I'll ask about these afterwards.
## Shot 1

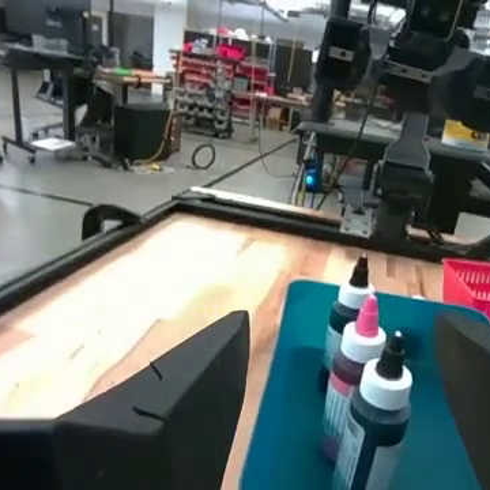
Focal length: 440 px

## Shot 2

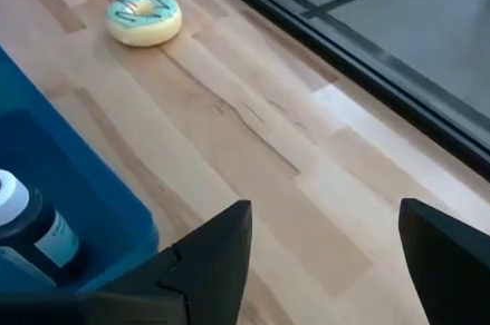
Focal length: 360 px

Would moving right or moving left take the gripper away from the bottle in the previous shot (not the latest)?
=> left
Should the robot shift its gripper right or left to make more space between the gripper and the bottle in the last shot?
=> right
